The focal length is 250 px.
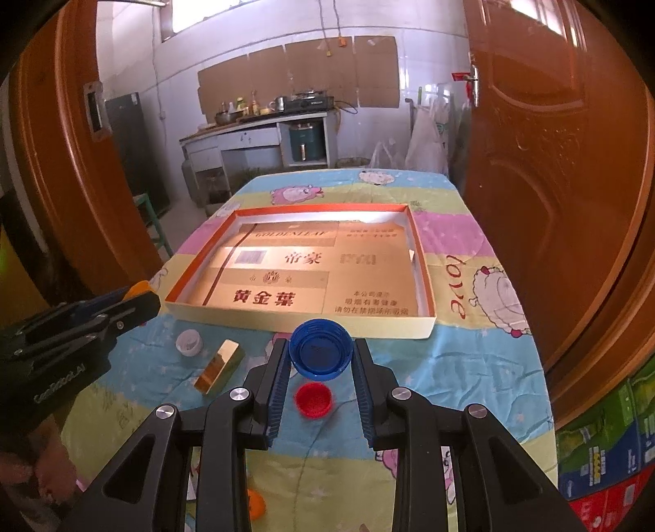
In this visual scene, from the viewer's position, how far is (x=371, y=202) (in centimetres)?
46.1

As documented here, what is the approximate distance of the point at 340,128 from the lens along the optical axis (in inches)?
69.73

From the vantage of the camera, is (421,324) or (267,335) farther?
(267,335)

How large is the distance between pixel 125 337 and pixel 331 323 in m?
0.308

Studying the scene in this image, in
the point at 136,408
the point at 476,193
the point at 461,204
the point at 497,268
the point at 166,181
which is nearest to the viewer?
the point at 136,408

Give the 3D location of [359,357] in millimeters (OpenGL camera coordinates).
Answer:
(16, -34, -105)

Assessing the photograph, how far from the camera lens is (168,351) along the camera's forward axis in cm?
24.2

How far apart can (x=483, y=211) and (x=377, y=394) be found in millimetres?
971

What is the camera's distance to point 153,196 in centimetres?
222.9

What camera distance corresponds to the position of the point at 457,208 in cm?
42.8

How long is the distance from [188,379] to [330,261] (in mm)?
220

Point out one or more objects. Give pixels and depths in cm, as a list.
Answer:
- white cap (188, 343): 24.0 cm
- red cap (313, 400): 19.2 cm
- gold block (219, 366): 21.1 cm
- blue cap (320, 352): 12.1 cm

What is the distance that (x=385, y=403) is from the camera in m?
0.077

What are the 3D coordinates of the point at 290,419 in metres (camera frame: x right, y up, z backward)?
(-0.027, -0.114, -0.184)

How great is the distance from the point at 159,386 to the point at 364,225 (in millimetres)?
359

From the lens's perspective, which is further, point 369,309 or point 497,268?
point 497,268

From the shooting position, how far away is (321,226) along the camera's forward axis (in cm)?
40.0

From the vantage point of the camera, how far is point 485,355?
20.3 centimetres
